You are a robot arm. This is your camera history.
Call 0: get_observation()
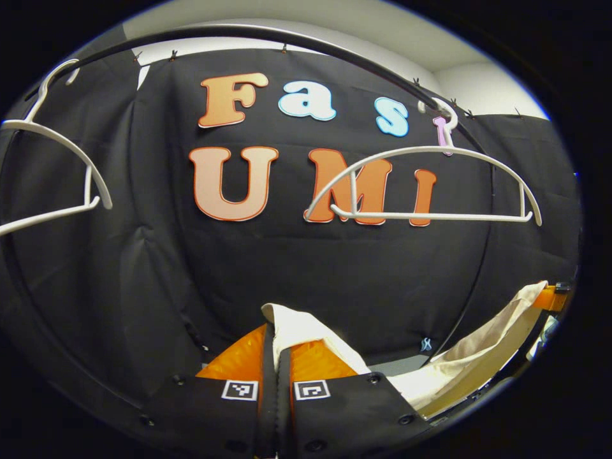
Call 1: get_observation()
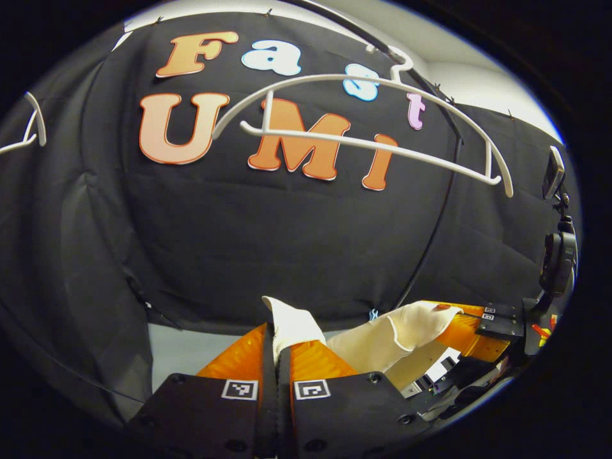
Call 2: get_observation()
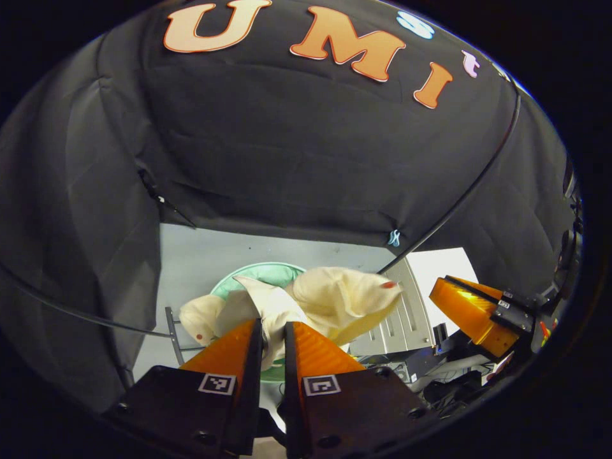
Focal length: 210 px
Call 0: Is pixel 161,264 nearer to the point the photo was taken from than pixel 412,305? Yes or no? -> Yes.
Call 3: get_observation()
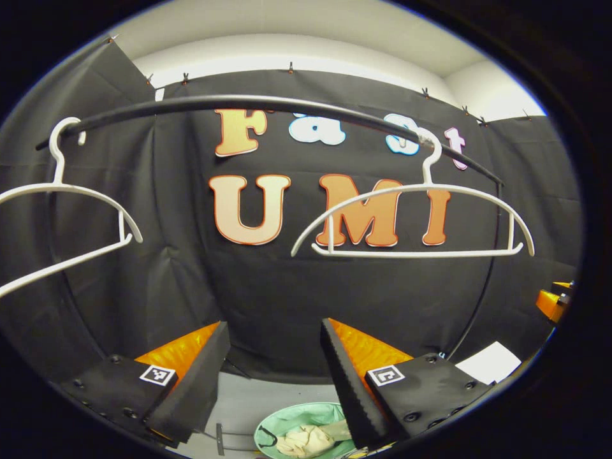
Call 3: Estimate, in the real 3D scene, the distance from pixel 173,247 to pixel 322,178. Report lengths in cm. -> About 70.3 centimetres.
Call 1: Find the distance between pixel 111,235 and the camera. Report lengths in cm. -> About 54.4 centimetres.
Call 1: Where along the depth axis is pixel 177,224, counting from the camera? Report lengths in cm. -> About 64.5 centimetres.
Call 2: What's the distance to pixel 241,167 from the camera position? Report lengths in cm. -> About 72.1 centimetres.
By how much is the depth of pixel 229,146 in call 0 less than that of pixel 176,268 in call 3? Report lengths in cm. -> 11.3 centimetres.
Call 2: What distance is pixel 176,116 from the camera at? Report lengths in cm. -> About 47.8 centimetres.
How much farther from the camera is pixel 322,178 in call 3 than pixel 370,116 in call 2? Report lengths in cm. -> 16.9 centimetres.
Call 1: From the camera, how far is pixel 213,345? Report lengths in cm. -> About 89.6 centimetres.
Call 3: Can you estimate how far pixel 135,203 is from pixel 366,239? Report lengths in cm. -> About 93.6 centimetres.
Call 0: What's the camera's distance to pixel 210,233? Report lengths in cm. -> About 69.8 centimetres.
